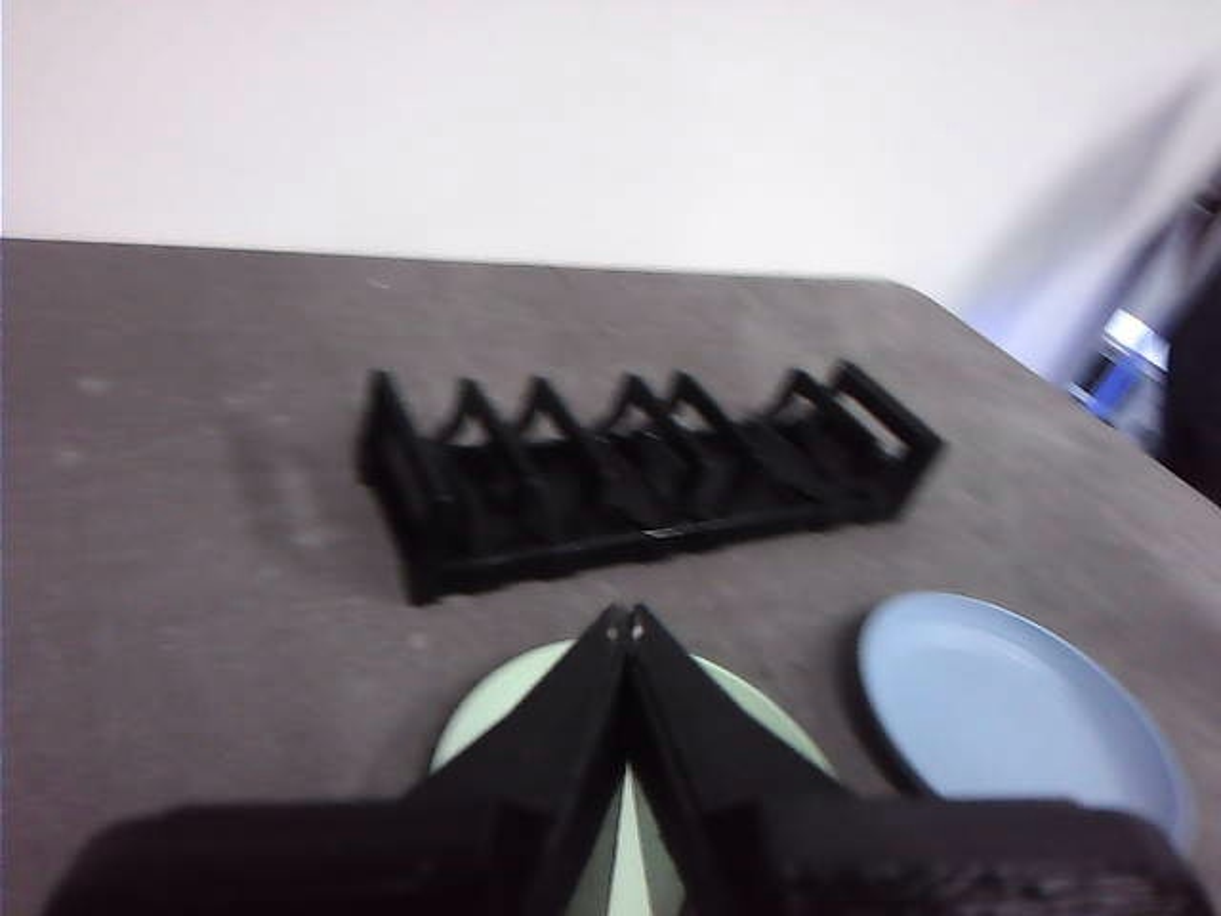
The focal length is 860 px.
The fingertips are 26.4 cm off the table.
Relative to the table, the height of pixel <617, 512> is 1.7 cm.
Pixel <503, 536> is 3.1 cm above the table.
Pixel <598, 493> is 2.3 cm above the table.
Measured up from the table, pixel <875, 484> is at 2.8 cm.
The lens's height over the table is 35.9 cm.
